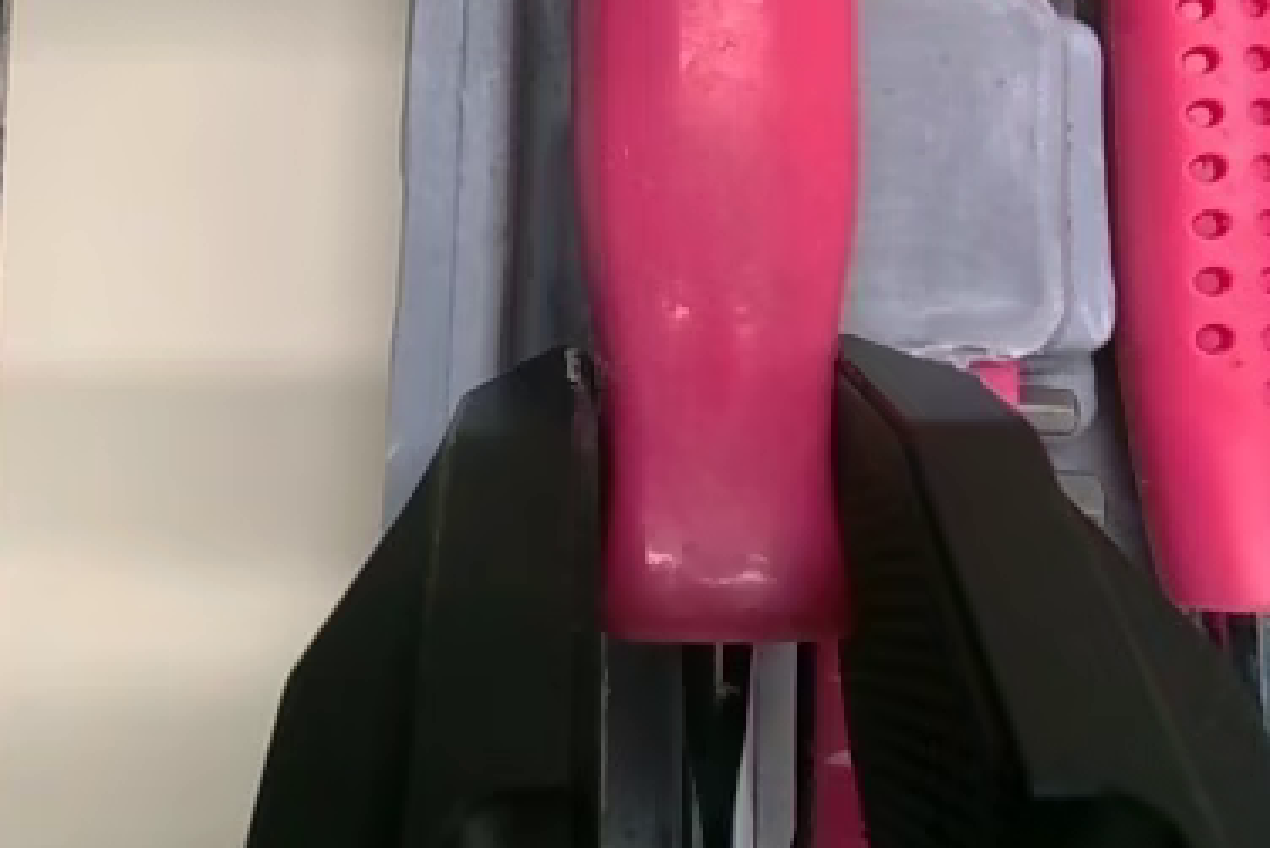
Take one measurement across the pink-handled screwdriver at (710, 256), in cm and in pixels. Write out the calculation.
True span: about 1.8 cm
Edges: (586, 256), (846, 256)
Apparent span = 846 - 586 = 260 px
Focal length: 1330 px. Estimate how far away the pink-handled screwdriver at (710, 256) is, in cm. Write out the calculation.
Distance = focal length * true span / apparent span = 1330 * 1.8 / 260 = 9.2 cm
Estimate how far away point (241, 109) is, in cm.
12.1
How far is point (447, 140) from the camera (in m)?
0.100
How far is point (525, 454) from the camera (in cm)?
7.8
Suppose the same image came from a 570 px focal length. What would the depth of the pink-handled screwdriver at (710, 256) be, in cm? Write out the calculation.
Distance = focal length * true span / apparent span = 570 * 1.8 / 260 = 3.9 cm
